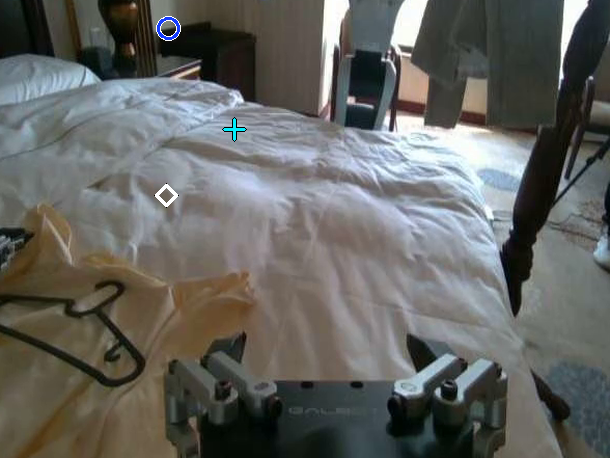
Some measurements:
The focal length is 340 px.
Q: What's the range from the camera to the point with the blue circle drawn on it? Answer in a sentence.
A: The range from the camera to the point with the blue circle drawn on it is 2.80 metres.
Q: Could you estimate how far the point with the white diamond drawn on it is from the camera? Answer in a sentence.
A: From where the picture was taken, the point with the white diamond drawn on it is about 0.88 metres away.
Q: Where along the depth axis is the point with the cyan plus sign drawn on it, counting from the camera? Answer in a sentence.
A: In camera coordinates, the point with the cyan plus sign drawn on it has a depth of 1.31 metres.
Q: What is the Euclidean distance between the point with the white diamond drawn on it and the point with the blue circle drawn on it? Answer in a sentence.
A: As the crow flies, the point with the white diamond drawn on it to the point with the blue circle drawn on it is 2.38 metres.
